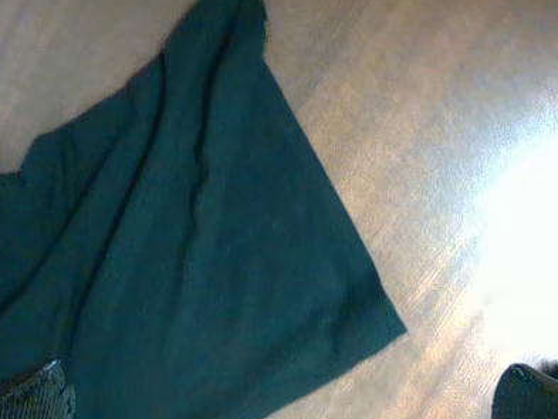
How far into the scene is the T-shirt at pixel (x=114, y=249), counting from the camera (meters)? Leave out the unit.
0.479
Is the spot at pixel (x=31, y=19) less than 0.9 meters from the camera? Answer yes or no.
yes
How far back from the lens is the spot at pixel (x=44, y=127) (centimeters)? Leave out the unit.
50.0
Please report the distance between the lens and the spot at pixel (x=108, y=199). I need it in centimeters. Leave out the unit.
48.4
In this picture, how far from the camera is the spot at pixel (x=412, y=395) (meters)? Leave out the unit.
0.429
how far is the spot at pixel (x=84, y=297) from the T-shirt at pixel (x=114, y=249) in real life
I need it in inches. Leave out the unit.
2.6
